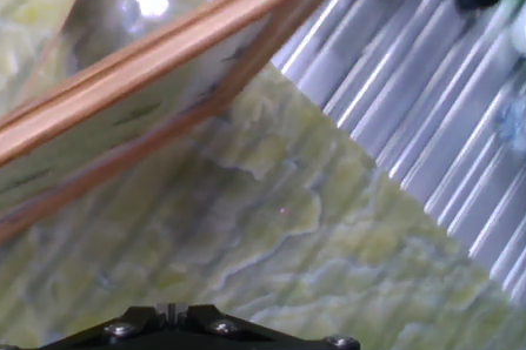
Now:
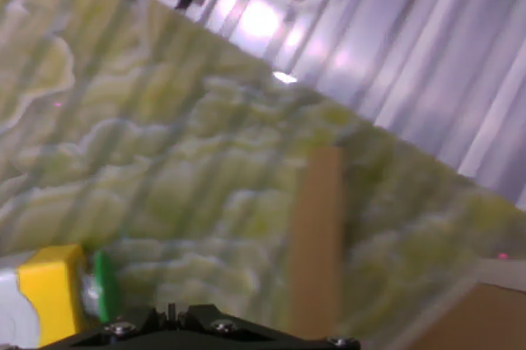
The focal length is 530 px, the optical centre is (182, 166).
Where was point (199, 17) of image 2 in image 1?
out of view
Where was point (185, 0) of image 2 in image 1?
out of view
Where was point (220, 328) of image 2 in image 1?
on the gripper
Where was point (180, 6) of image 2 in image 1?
out of view
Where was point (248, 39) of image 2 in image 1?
out of view
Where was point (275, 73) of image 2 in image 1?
out of view
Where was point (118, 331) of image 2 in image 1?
on the gripper
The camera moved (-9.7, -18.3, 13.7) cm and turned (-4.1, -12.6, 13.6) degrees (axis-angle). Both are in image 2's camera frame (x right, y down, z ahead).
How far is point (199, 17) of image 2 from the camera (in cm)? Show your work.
Match in image 1: out of view, so can't triangulate
Estimated depth ~ 37.5 cm
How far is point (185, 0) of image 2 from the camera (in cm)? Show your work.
Match in image 1: out of view, so can't triangulate
Estimated depth ~ 37.5 cm
